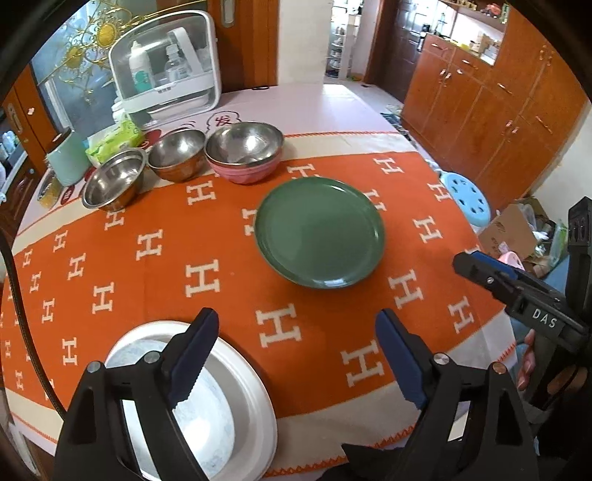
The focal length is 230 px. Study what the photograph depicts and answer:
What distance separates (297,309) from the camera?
26.0 cm

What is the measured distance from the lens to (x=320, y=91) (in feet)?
1.820

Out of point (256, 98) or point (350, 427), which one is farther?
point (256, 98)

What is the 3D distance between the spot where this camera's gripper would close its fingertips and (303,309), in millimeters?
135

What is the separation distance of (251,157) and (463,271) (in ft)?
1.071

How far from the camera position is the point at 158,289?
25.9cm

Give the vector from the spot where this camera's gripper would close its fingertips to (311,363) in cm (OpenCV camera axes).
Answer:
(1.9, 9.0, 10.0)

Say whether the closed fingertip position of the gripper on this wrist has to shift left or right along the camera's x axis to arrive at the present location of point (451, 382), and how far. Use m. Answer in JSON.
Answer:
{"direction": "right", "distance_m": 0.055}

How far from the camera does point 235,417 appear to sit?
0.188 meters

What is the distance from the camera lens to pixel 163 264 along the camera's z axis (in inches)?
10.87

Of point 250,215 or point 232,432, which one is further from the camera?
point 250,215

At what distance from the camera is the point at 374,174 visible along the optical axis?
14.92 inches

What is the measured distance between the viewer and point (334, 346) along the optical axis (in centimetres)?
24.1

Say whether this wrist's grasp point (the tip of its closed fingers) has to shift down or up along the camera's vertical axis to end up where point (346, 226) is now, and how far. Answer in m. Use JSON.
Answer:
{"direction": "up", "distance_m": 0.068}

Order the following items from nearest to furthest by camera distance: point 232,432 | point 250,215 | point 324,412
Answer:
point 232,432, point 324,412, point 250,215

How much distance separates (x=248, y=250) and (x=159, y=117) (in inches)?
18.18

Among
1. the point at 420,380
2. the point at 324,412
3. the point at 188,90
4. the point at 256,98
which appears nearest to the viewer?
the point at 420,380

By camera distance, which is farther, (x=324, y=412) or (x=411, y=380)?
(x=324, y=412)

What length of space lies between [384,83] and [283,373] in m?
3.392

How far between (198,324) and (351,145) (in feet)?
1.429

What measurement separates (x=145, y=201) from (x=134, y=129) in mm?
233

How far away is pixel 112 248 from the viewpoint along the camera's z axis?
0.282m

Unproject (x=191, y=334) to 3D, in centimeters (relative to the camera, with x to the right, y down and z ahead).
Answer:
(-4.5, 3.6, 8.7)

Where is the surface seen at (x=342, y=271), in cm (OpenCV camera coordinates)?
(5.9, 2.6, 27.8)

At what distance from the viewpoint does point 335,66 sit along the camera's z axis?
229.3 centimetres

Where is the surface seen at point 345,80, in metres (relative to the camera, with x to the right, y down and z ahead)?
(0.704, -2.343, 2.423)

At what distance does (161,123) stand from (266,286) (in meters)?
0.515
